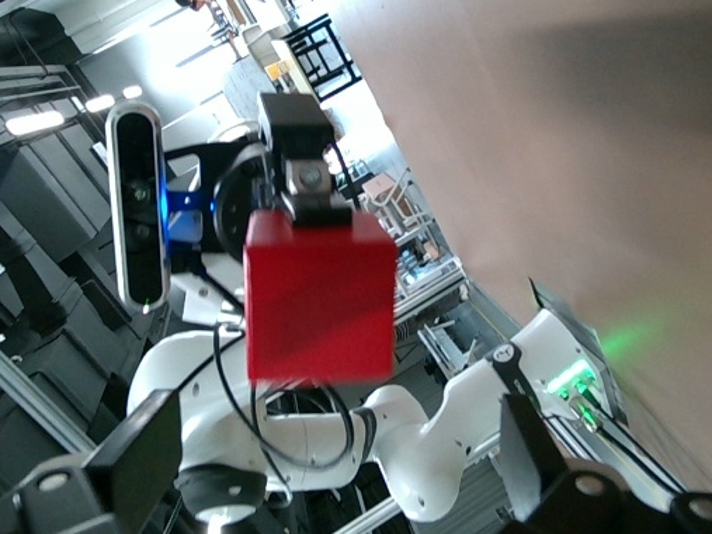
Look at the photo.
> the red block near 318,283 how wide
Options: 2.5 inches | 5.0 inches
2.5 inches
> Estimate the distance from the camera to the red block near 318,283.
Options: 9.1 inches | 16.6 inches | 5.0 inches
9.1 inches
